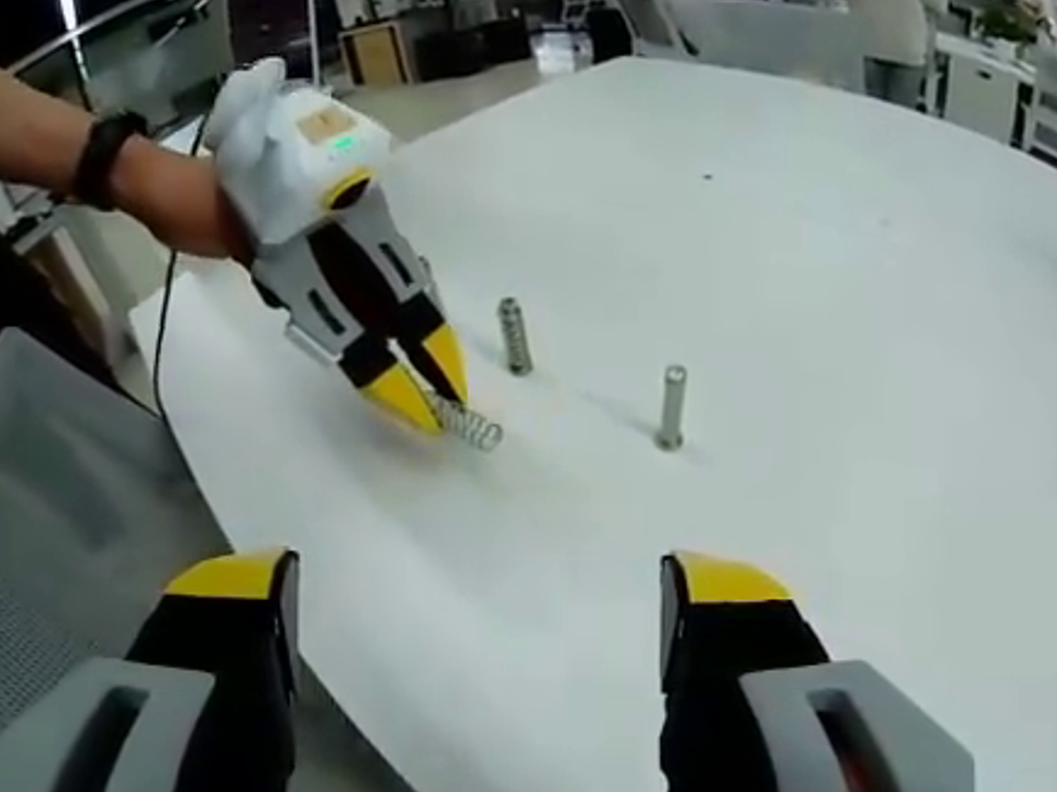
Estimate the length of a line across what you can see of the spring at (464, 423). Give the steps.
Actual size: about 4.4 cm
Edges: (429, 404), (499, 443)
Size in pixels = sqrt((499 - 429)^2 + (443 - 404)^2) = 80 px
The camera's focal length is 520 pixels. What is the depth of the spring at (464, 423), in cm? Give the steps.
Depth = focal length * actual size / size in pixels = 520 * 4.4 / 80 = 28.6 cm
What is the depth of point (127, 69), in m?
4.401
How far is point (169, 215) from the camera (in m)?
0.240
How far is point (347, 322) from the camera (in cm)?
25.1
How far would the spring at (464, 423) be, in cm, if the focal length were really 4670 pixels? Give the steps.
Depth = focal length * actual size / size in pixels = 4670 * 4.4 / 80 = 256.9 cm
